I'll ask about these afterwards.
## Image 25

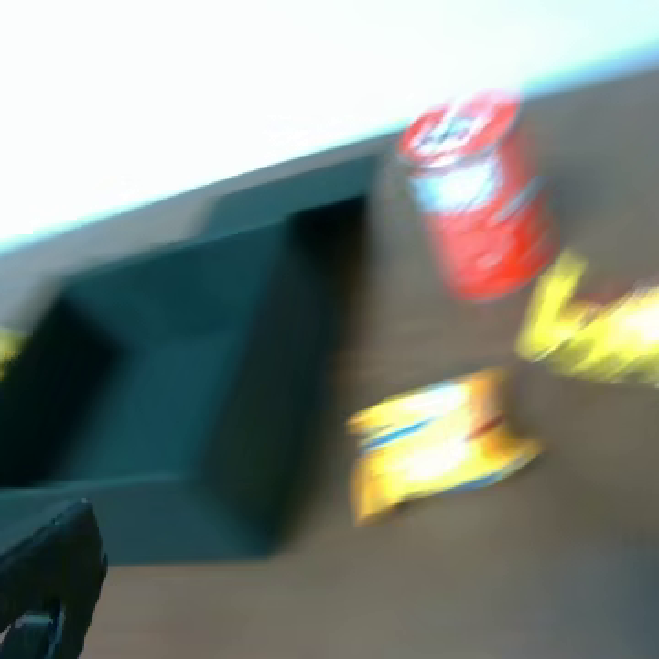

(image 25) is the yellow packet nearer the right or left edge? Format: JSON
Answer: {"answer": "right"}
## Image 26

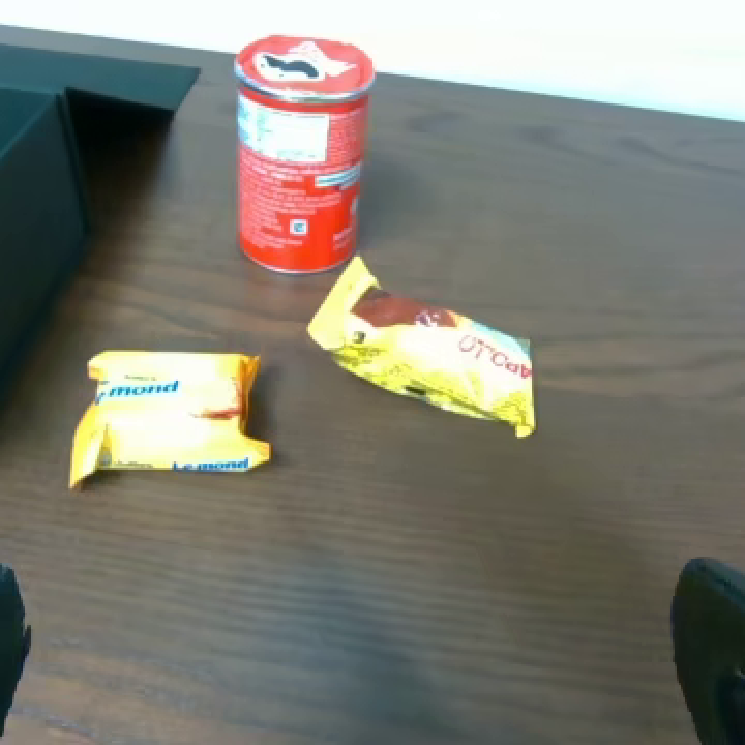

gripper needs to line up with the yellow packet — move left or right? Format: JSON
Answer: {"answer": "left"}
